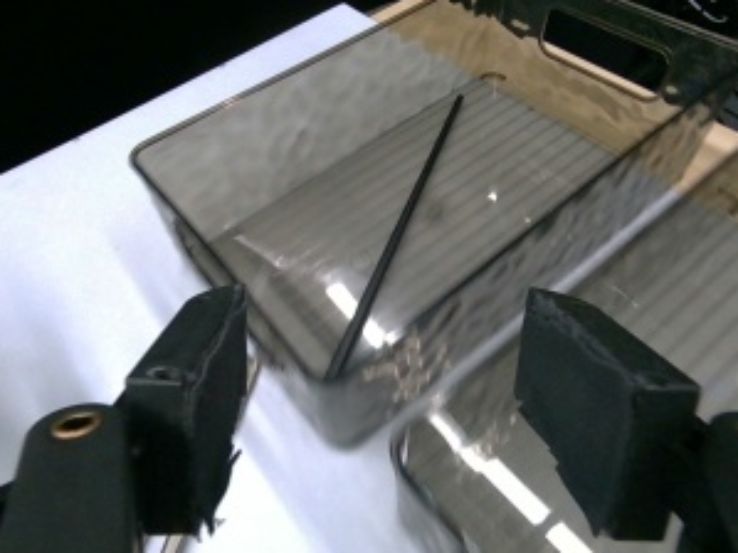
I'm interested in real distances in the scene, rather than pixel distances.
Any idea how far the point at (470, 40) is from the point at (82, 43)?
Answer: 429 millimetres
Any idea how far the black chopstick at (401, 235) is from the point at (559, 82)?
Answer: 155 millimetres
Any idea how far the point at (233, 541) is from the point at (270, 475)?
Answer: 30 millimetres
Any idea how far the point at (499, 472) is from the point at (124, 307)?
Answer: 207 millimetres
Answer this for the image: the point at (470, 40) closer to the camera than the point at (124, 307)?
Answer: No
